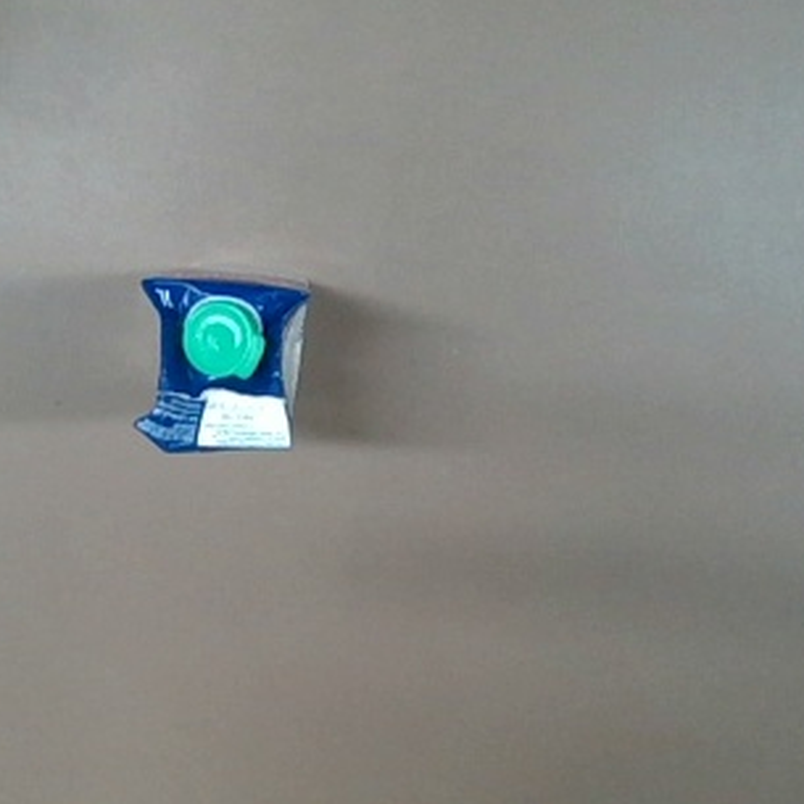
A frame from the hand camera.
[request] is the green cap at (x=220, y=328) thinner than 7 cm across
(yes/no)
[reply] Yes.
